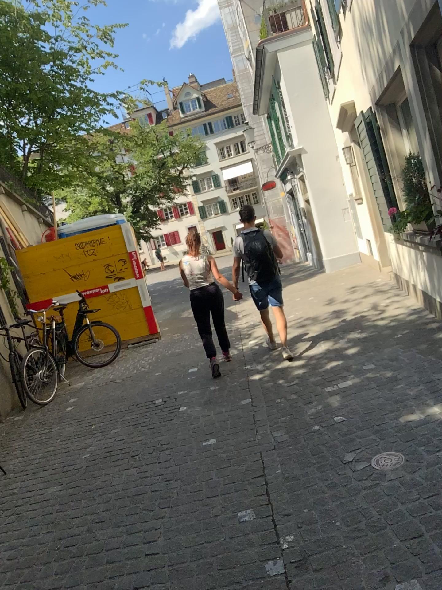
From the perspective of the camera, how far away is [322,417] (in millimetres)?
3582

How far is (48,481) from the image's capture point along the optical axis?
3.64m

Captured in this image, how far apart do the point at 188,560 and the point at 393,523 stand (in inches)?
38.3

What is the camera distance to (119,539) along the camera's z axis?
105 inches

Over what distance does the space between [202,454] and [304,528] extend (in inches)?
49.5

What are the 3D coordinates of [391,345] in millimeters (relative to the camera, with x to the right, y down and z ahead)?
(1613, 498, 4703)

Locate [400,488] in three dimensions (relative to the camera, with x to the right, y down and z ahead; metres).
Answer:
(0.89, 0.97, 2.47)

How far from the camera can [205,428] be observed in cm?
400

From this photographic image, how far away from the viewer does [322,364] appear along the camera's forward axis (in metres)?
4.82

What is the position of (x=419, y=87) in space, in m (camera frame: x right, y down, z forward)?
(1.54, -1.60, 3.86)

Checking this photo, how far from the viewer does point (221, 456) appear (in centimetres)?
341

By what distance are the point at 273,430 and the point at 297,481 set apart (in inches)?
31.4

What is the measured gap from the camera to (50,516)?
3098 millimetres

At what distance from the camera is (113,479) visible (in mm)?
3430

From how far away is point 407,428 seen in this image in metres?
3.03

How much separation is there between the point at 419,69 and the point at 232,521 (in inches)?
137
